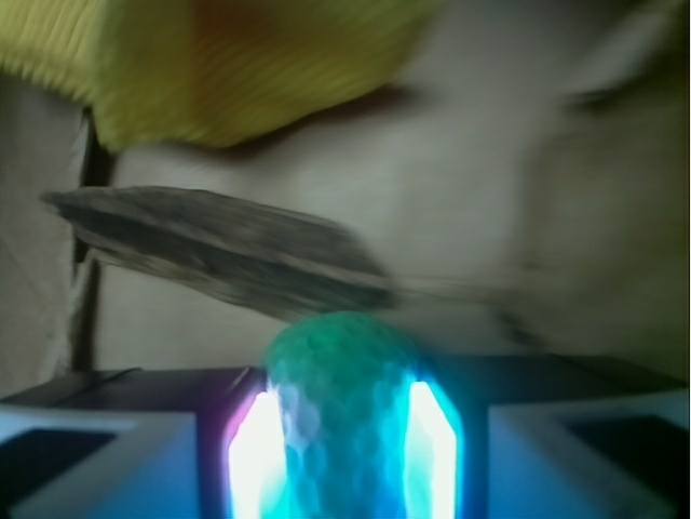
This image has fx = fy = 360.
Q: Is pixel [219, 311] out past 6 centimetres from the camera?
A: Yes
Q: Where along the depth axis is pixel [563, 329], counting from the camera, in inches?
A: Its depth is about 2.8 inches.
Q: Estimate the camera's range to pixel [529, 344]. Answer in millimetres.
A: Its depth is about 74 millimetres.
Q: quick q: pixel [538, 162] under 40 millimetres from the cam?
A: No
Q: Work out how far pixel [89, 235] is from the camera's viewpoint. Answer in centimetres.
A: It's about 8.4 centimetres away.
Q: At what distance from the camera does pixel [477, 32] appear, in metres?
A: Maybe 0.073 metres.
